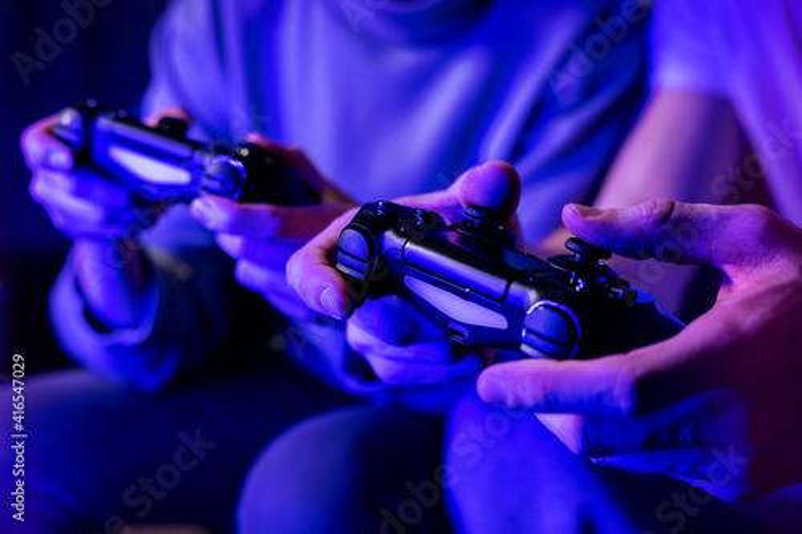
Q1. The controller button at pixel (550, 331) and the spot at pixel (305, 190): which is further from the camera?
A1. The spot at pixel (305, 190).

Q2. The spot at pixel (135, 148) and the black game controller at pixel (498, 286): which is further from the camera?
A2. The spot at pixel (135, 148).

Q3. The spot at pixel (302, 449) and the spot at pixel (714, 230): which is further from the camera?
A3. The spot at pixel (302, 449).

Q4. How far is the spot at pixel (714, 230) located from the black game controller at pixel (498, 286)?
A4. 0.102 meters.

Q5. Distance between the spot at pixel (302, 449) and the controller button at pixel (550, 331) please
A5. 0.259 meters.

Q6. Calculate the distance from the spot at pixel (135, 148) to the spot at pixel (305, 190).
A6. 0.100 meters.

